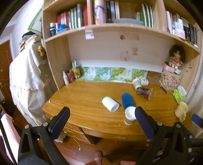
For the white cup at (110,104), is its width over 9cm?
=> no
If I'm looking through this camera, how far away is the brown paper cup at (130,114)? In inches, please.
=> ~13.0in
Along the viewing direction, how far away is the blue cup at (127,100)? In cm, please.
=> ~43.7cm
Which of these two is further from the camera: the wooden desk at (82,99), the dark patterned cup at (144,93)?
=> the wooden desk
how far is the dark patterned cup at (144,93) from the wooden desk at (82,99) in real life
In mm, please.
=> ~442mm
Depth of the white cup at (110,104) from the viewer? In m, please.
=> ~0.431m
